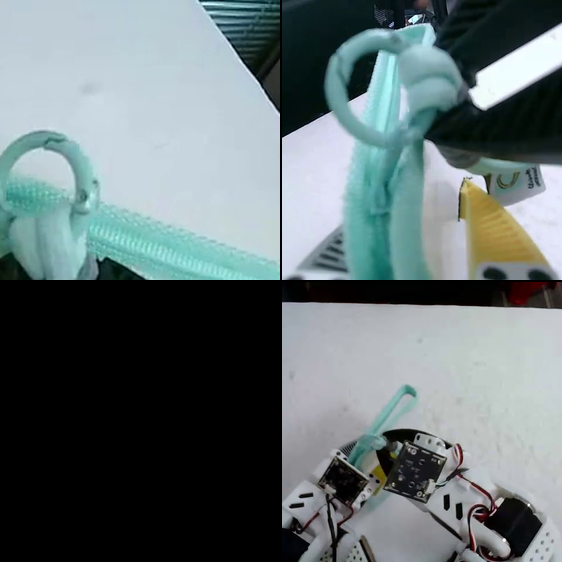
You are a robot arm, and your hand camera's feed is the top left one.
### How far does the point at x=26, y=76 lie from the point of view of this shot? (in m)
0.466 metres or so.

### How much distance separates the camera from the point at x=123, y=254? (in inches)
About 6.2 inches.

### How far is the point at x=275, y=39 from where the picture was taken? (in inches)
Somewhere near 52.9 inches.

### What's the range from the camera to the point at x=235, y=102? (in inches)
Estimated at 22.8 inches.

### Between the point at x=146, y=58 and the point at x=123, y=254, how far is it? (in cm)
Looks like 41.2 centimetres.

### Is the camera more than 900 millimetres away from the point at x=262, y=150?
No.

